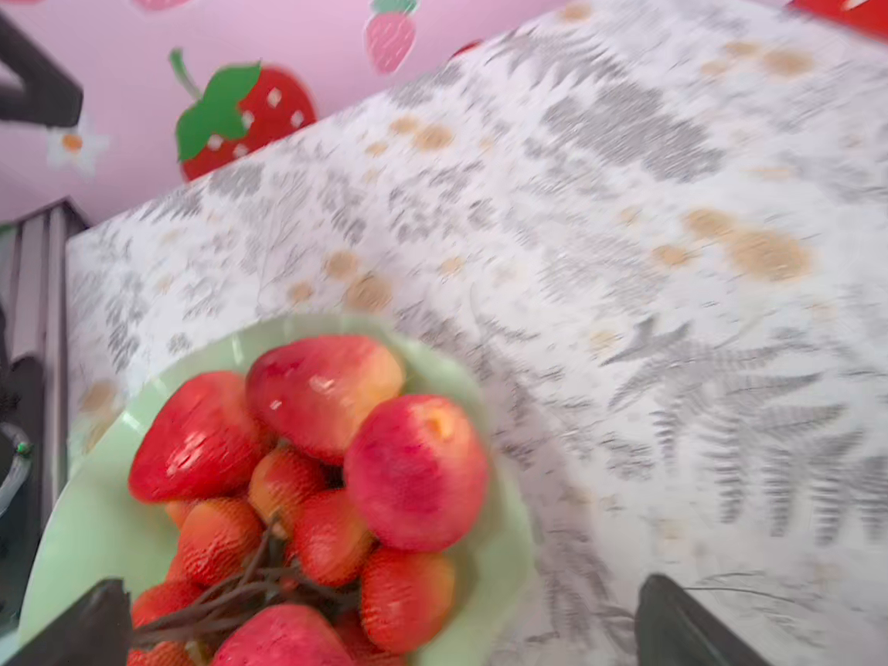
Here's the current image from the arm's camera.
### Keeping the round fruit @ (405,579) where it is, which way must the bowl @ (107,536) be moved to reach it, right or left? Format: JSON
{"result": "right"}

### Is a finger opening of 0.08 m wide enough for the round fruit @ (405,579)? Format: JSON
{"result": true}

